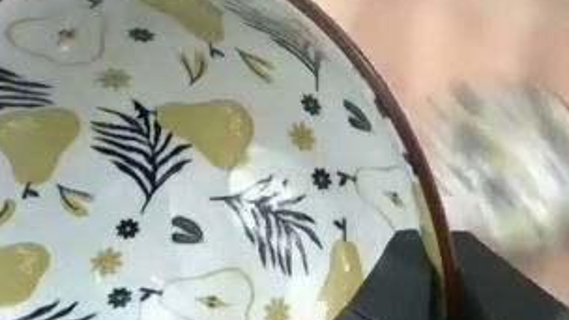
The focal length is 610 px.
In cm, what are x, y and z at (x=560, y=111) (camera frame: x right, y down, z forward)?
(18.1, -3.2, 37.7)

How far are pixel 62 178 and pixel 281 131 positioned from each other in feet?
0.19

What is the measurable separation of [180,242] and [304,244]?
3.6 centimetres

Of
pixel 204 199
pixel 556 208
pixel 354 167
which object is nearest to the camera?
pixel 354 167

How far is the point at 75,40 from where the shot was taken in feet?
0.48

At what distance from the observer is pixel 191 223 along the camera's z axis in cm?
15.9

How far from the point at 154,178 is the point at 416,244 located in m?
0.08

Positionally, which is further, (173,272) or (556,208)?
(556,208)

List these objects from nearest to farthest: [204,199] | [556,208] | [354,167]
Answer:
[354,167]
[204,199]
[556,208]

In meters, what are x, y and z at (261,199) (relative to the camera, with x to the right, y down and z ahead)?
(-0.005, 0.009, 0.150)

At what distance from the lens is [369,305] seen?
0.250 feet

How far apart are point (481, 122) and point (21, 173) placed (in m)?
0.35

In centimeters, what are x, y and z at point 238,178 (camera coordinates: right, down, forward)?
(-1.1, 0.5, 15.3)

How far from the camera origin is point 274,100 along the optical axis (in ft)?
0.46

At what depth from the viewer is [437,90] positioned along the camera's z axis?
47.2cm

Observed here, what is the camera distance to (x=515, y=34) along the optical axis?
1.536 feet

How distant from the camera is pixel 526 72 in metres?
0.45

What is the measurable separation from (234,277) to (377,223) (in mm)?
44

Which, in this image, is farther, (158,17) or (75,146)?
(75,146)

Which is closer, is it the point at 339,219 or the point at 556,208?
the point at 339,219

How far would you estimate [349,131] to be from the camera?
128mm

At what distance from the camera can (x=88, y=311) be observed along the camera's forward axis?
161mm
